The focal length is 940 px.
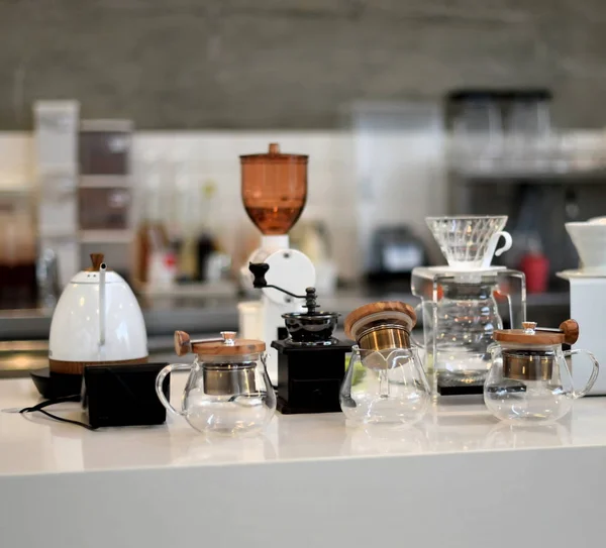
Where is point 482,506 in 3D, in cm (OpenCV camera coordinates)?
(22, 29, 117)

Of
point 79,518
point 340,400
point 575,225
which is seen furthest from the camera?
point 575,225

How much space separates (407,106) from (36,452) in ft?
12.1

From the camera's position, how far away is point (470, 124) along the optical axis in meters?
4.61

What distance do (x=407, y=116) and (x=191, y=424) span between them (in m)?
3.59

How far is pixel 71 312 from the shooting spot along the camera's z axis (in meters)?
1.50

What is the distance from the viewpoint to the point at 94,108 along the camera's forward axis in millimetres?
4418

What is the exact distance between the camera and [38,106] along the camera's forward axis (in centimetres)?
427

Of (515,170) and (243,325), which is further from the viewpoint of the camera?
(515,170)

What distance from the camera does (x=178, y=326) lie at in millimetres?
3686

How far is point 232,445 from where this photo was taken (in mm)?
1226

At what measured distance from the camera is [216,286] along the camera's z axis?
13.7 feet

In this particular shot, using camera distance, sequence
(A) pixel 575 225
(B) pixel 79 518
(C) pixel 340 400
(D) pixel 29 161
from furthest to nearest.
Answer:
(D) pixel 29 161 → (A) pixel 575 225 → (C) pixel 340 400 → (B) pixel 79 518

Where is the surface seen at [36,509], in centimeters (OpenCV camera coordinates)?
(-31, 27, 109)

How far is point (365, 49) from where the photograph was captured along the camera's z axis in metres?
4.62

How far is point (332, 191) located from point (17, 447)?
3.50m

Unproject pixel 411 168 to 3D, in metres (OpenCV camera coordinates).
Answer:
(0.54, -0.53, 4.67)

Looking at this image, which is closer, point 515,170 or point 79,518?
point 79,518

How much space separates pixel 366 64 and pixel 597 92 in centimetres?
124

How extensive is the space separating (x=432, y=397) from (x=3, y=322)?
240 centimetres

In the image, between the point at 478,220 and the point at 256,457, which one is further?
the point at 478,220

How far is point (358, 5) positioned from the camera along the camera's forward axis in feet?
15.2

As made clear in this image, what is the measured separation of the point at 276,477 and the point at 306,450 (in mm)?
74
